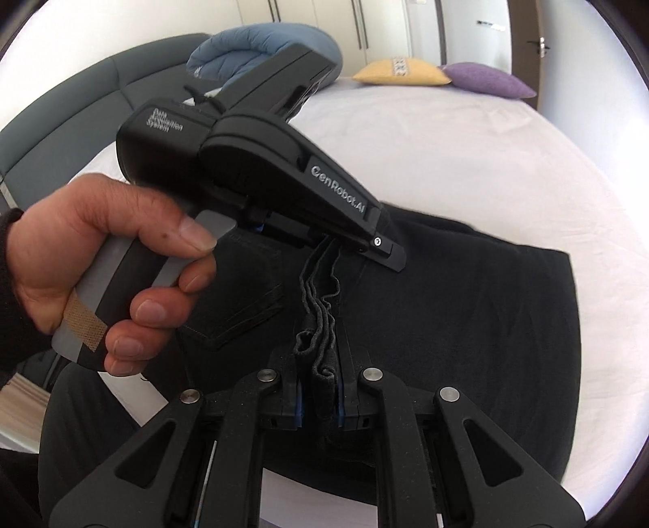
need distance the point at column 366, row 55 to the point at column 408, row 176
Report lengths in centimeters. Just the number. 251.9
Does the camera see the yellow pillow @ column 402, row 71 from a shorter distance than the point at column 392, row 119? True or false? false
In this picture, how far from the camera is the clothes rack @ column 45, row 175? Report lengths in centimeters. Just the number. no clothes rack visible
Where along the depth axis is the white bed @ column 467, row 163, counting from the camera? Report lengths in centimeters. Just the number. 33.6
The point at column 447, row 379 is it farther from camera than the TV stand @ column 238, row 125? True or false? not in view
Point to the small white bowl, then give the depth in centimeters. not in frame
